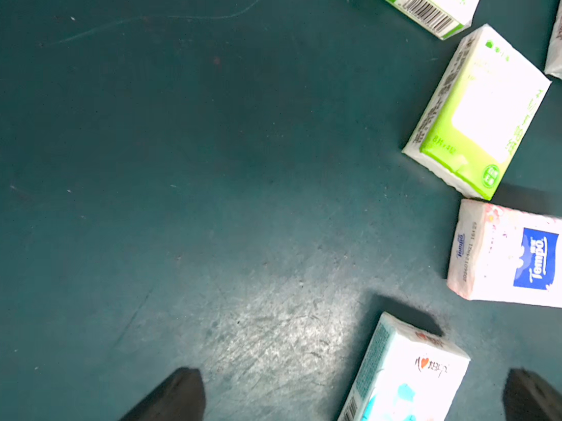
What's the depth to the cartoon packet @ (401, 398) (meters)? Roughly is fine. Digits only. 0.18
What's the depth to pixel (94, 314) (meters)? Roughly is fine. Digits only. 0.19
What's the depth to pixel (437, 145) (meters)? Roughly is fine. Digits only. 0.16
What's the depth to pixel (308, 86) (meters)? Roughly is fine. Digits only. 0.18
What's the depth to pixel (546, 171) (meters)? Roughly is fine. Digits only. 0.19
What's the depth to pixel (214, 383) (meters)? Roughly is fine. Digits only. 0.20
